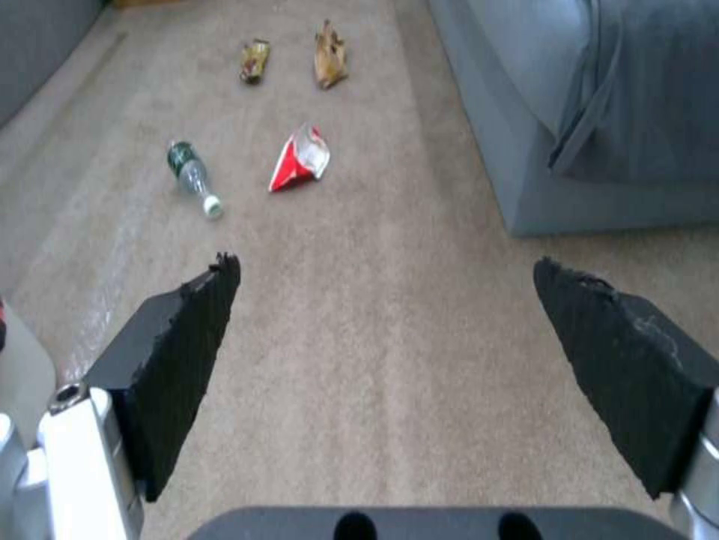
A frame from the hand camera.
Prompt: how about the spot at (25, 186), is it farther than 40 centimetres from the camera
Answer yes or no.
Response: yes

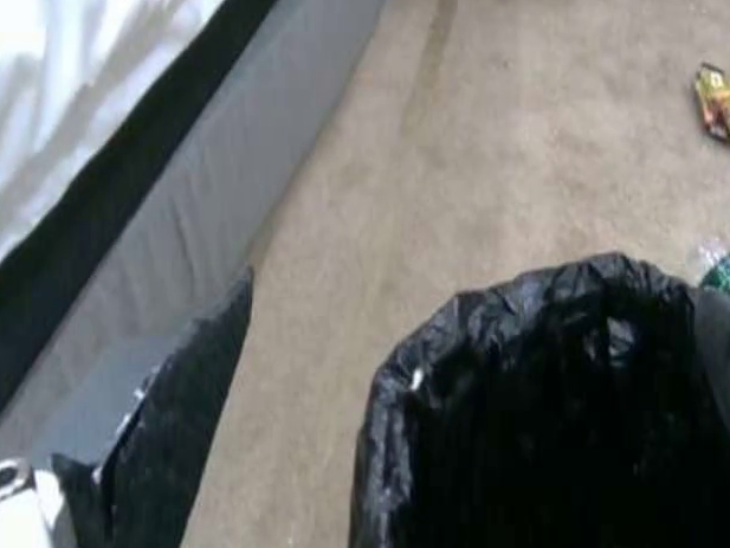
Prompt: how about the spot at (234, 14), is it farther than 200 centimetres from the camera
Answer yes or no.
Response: no

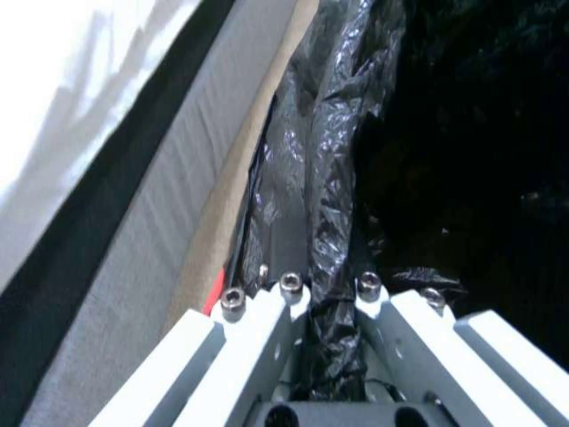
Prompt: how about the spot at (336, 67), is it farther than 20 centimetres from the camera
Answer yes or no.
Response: no

